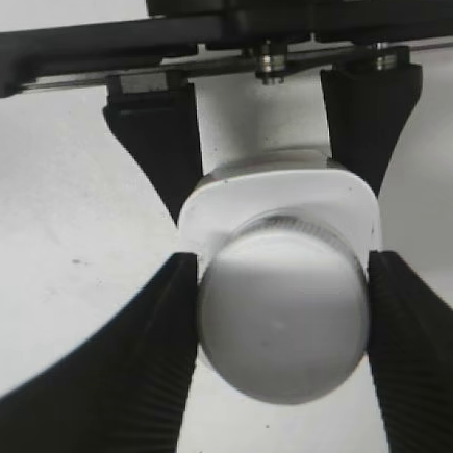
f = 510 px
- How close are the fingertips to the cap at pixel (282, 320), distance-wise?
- About 1.7 cm from the cap at pixel (282, 320).
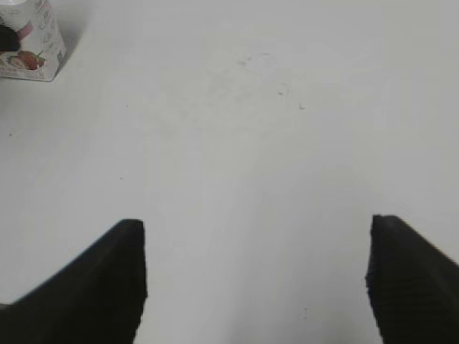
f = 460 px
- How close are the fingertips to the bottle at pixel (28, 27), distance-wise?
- About 40.5 cm from the bottle at pixel (28, 27).
